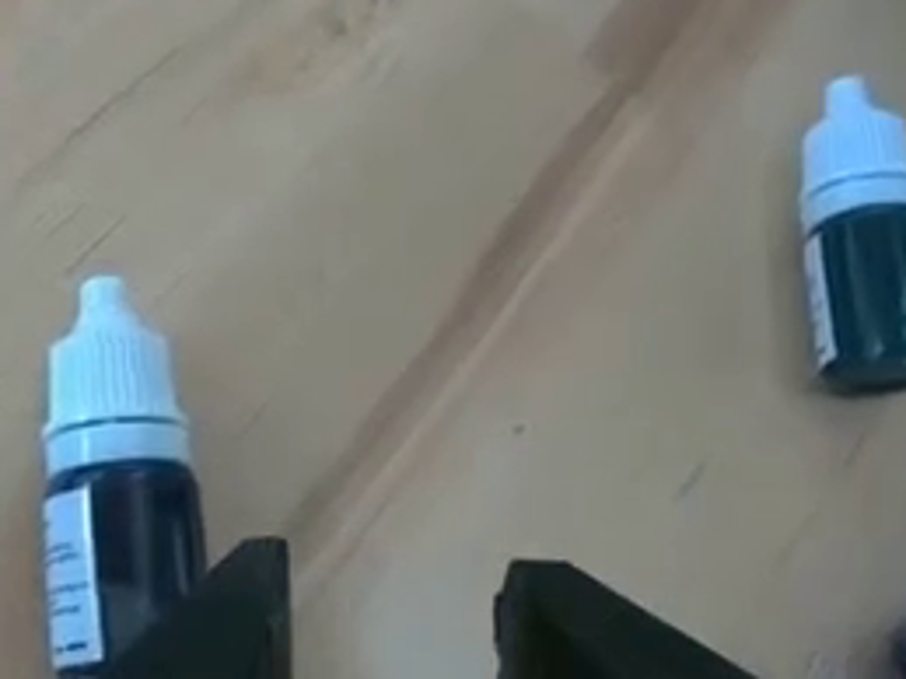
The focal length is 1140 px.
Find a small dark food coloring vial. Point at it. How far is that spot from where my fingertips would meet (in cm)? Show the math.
Where the fingertips would meet: at (408, 596), depth: about 11.0 cm
Small dark food coloring vial: at (127, 547), depth: about 12.9 cm
Forward = object depth - fingertip depth = 12.9 - 11.0 = 1.9 cm
Right of the fingertips: about -3.0 cm
Down from the fingertips: about -0.2 cm
Total distance = sqrt(forward^2 + right^2 + down^2) = sqrt(1.9^2 + (-3.0)^2 + (-0.2)^2) = 3.6 cm
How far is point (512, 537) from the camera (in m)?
0.15
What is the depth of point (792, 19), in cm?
19.0
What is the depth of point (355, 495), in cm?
15.3
